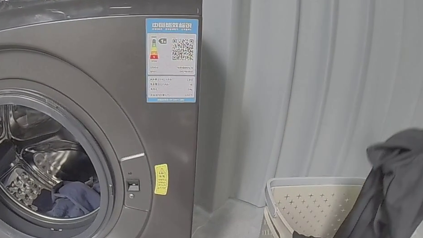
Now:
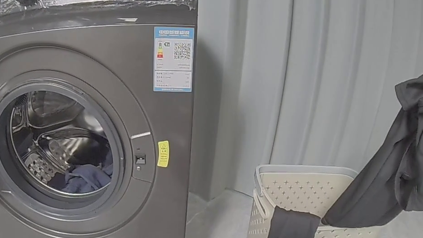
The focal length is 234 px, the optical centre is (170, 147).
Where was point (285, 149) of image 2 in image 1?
[292, 157]
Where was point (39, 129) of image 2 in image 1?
[21, 141]
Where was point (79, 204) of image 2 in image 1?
[65, 233]
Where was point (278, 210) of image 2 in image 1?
[296, 236]
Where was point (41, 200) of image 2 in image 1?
[22, 228]
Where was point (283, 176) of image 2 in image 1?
[295, 190]
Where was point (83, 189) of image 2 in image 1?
[71, 212]
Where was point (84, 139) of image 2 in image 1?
[72, 152]
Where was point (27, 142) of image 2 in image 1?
[9, 156]
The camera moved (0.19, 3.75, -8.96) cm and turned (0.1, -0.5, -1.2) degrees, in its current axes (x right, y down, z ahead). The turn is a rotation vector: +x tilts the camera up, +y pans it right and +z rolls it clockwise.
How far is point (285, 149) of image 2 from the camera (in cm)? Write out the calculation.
In image 1: (292, 157)
Lens distortion: too large to triangulate
Depth by eye ≈ 107.5 cm
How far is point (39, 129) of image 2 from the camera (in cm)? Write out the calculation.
In image 1: (21, 141)
Lens distortion: too large to triangulate
Depth by eye ≈ 75.7 cm
